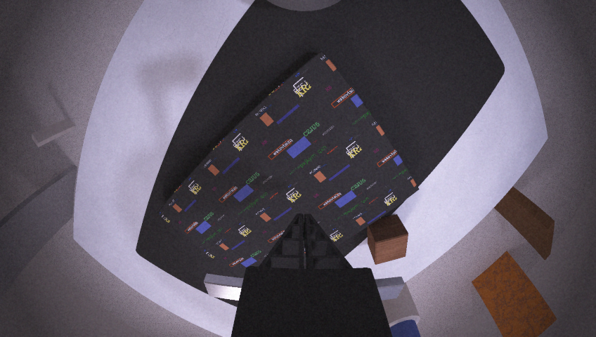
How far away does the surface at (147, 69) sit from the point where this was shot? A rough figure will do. Somewhere near 0.18 meters.
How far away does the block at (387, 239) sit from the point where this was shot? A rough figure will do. Somewhere near 0.22 meters.
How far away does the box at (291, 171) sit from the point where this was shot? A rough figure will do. Somewhere near 0.20 meters.
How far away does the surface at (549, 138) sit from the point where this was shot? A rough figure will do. Somewhere near 1.10 meters.
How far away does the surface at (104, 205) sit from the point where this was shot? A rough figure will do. Somewhere near 0.25 meters.
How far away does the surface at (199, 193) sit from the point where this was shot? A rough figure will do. Somewhere near 0.21 meters.
